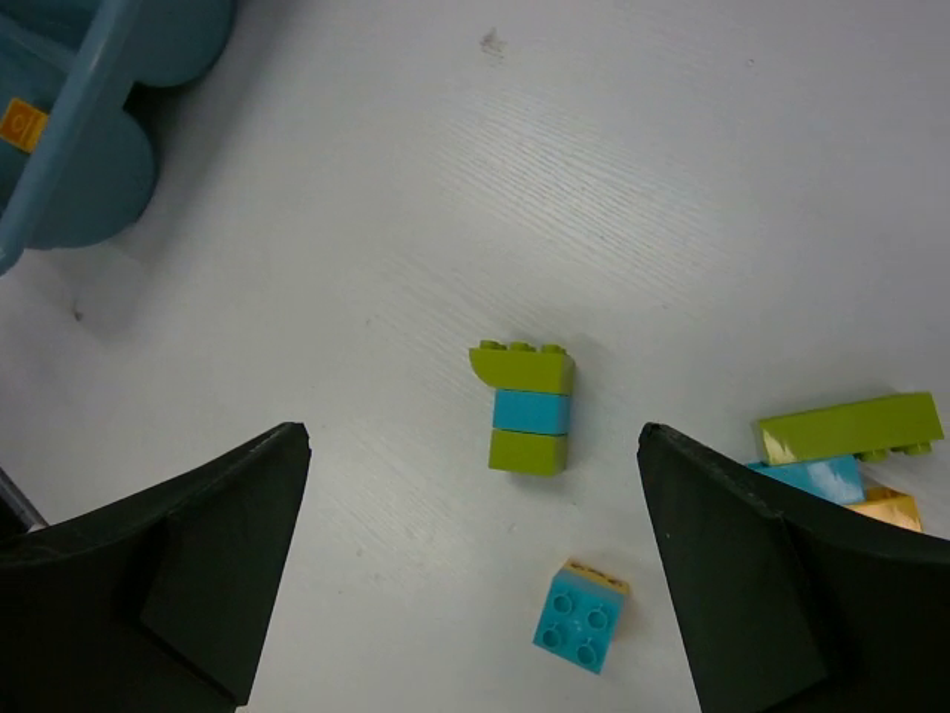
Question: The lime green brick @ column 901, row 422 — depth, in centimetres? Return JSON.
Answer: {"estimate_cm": 22.6}

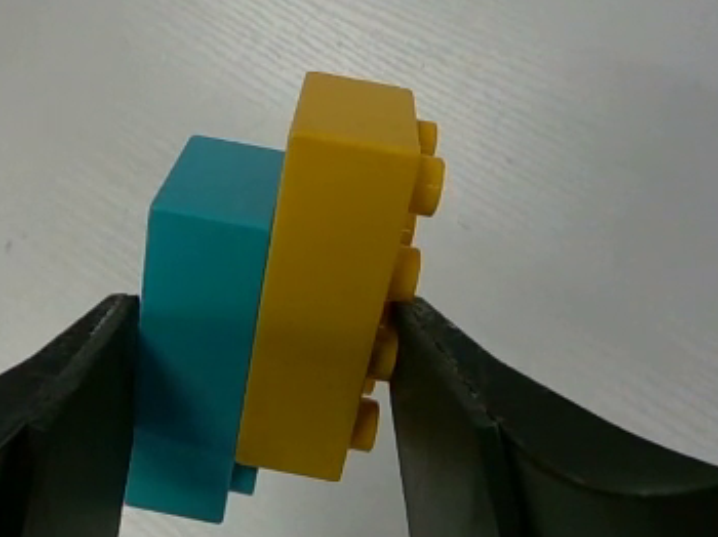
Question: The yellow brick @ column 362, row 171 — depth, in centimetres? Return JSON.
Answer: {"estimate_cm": 11.8}

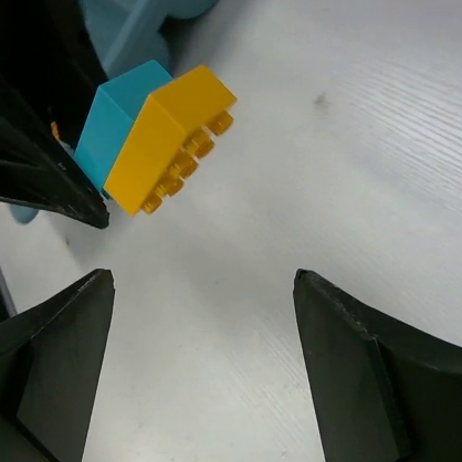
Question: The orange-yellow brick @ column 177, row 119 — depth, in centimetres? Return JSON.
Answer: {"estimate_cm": 14.7}

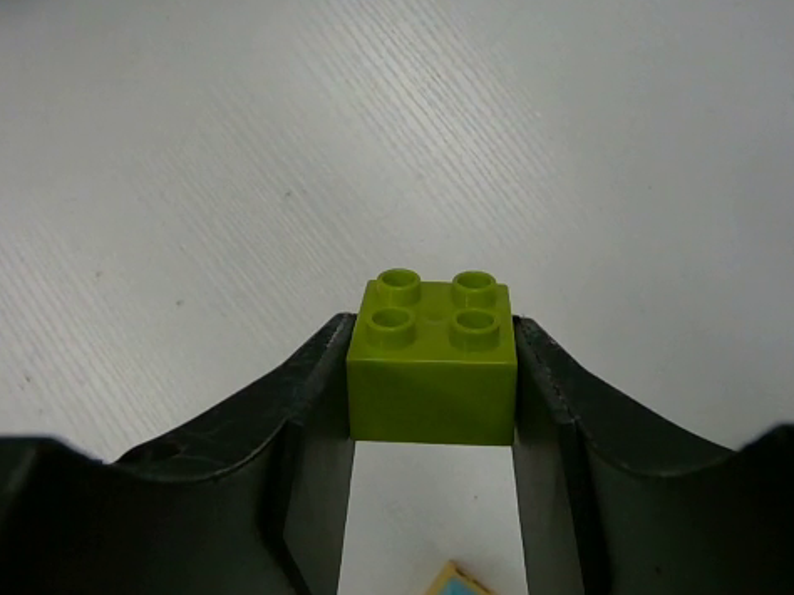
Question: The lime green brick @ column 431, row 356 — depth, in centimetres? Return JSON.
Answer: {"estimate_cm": 12.1}

